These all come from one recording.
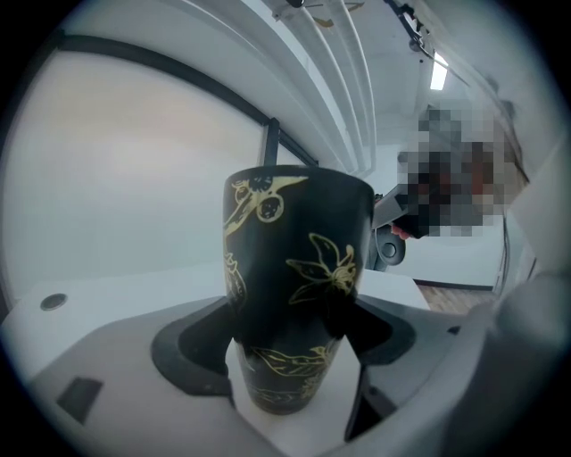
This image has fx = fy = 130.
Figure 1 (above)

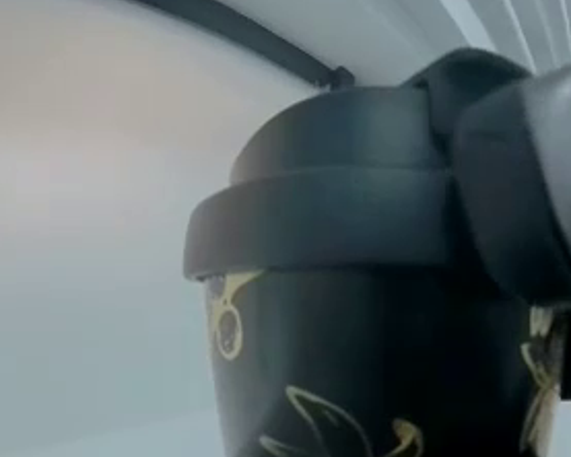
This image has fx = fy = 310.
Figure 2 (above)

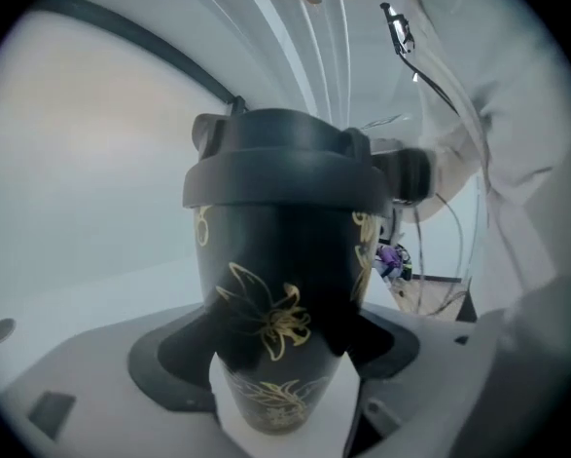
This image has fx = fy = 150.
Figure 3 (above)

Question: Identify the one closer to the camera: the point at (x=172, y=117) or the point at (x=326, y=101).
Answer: Going with the point at (x=172, y=117).

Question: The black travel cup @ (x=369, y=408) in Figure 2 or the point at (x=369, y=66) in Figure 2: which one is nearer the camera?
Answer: The black travel cup @ (x=369, y=408) in Figure 2 is closest.

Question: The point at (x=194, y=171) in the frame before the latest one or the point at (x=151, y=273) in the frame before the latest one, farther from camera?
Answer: The point at (x=194, y=171) in the frame before the latest one is the farther one.

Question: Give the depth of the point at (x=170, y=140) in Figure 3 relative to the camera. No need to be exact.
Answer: It's roughly 58 centimetres from the lens.

